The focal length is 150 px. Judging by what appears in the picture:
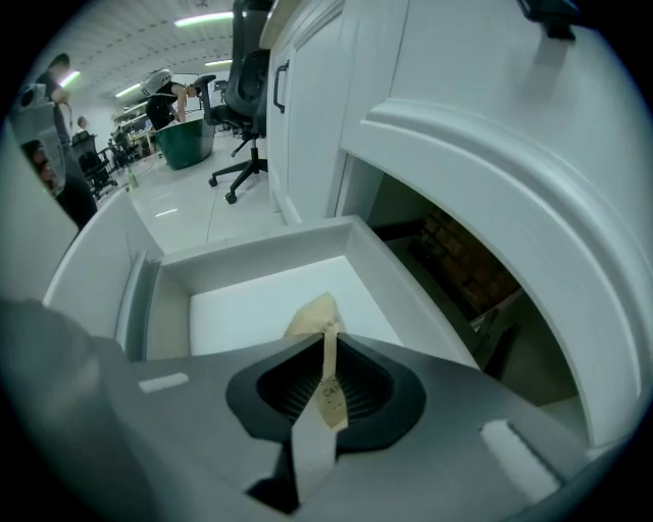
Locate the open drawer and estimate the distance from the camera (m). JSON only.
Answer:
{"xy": [255, 305], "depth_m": 0.152}

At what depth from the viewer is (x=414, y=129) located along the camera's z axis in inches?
2.52

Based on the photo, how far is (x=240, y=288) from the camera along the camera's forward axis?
16.1cm

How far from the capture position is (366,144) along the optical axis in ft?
0.33

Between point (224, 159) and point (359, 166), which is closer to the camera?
point (359, 166)

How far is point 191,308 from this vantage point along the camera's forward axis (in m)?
0.13

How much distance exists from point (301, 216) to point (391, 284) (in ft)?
0.80

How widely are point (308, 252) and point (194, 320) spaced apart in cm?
15.1

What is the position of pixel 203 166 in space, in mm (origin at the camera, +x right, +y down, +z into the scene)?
(-1360, -1012, 1256)

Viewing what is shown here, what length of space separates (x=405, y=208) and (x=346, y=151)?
6.77 inches

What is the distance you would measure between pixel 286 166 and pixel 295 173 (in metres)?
0.09

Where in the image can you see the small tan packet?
[312,318]

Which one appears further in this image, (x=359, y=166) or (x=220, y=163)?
(x=220, y=163)

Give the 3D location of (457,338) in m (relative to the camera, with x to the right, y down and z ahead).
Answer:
(0.110, 0.068, 0.099)

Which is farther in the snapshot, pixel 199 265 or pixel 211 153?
pixel 211 153

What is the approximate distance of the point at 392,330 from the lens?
0.507 ft

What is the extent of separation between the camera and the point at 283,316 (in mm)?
150

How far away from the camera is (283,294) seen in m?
0.17

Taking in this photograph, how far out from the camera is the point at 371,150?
0.10 meters
